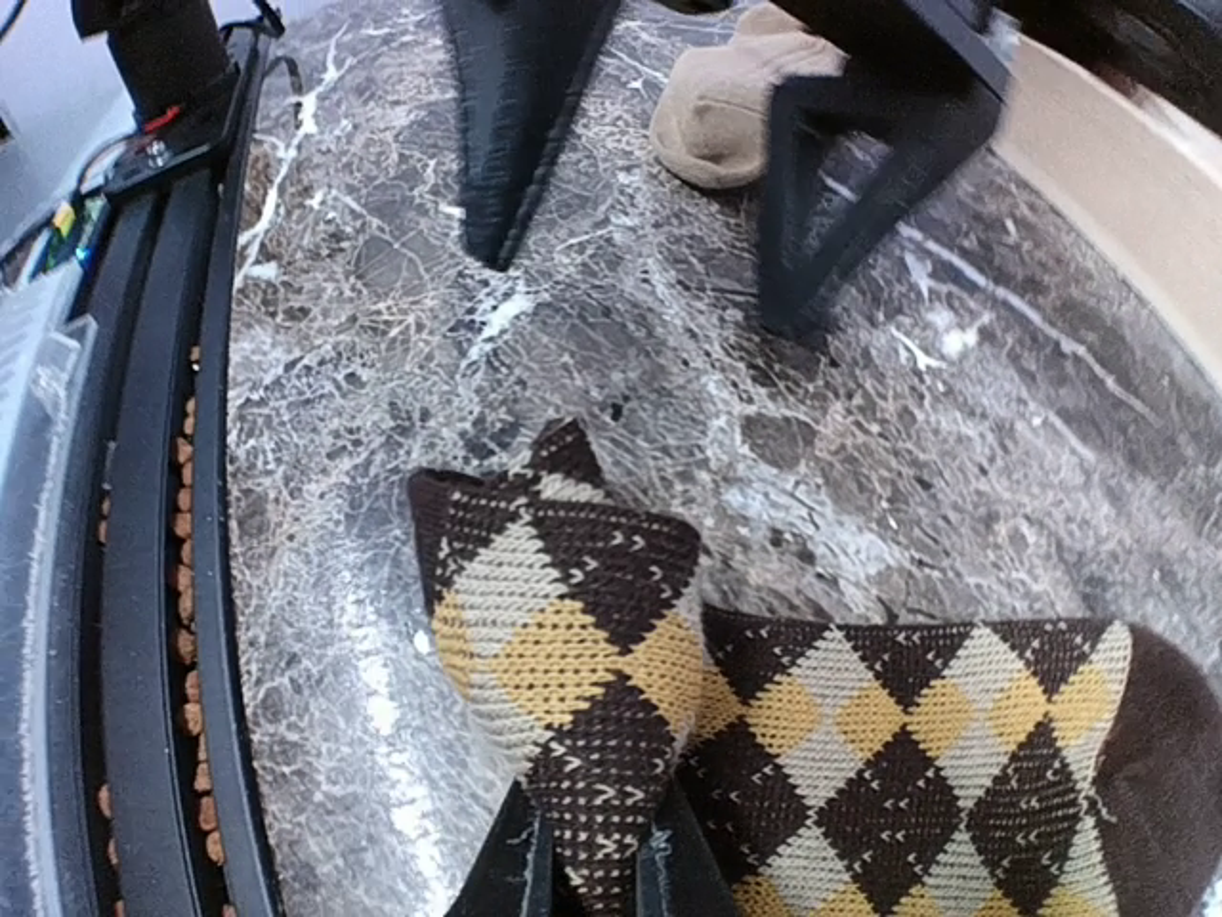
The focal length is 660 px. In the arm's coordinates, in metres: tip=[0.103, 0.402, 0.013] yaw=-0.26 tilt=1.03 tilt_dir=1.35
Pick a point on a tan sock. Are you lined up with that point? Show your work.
Tan sock: at (711, 119)
Spot straight below the gripper: (595, 792)
Gap right in the picture: about 0.037 m
Gap up in the picture: about 0.186 m
Picture right, in the arm's axes = (cos(yaw), sin(yaw)) = (cos(-0.26), sin(-0.26)) = (0.966, -0.257)
Picture up, in the arm's axes = (-sin(yaw), cos(yaw)) = (0.257, 0.966)
Move = gap right * picture right + gap up * picture up = 0.037 * (0.966, -0.257) + 0.186 * (0.257, 0.966) = (0.084, 0.170) m
Goal = tip + move = (0.103, 0.402) + (0.084, 0.170) = (0.187, 0.572) m
Length of the move = sqrt(0.084^2 + 0.170^2) = 0.190 m
Lined up (within 0.02 m)? 0.190 >= 0.02, so no
